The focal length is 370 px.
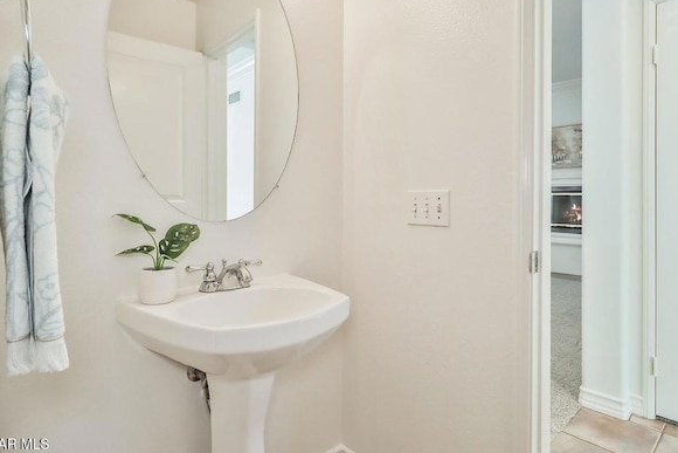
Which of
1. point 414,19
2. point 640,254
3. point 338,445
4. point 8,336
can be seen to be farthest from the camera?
point 640,254

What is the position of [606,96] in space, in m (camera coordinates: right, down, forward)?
(1.40, -0.68, 1.93)

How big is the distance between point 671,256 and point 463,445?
1.51 metres

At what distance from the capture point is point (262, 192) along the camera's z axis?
52.9 inches

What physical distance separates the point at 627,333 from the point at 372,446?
1.47m

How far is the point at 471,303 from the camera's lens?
3.80 feet

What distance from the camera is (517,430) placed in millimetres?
1061

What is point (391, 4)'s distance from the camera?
53.4 inches

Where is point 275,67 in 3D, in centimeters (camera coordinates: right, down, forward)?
(-24, -59, 136)

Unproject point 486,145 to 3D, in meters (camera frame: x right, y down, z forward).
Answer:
(0.44, -0.24, 1.11)

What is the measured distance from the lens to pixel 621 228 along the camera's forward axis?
6.22ft

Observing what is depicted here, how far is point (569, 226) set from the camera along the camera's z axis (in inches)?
190

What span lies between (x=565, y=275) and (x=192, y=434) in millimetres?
5154

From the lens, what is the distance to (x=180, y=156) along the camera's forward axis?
1174mm

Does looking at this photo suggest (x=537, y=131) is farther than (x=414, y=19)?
No

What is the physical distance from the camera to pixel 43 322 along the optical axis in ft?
1.93

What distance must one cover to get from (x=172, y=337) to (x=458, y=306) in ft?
2.73

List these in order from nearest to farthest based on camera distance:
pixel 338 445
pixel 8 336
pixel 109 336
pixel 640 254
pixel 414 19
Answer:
pixel 8 336, pixel 109 336, pixel 414 19, pixel 338 445, pixel 640 254

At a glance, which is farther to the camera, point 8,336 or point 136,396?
point 136,396

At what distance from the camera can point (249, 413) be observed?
1054mm

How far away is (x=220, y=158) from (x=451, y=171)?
0.77 meters

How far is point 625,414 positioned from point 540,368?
1.37 m

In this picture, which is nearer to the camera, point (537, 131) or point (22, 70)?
point (22, 70)
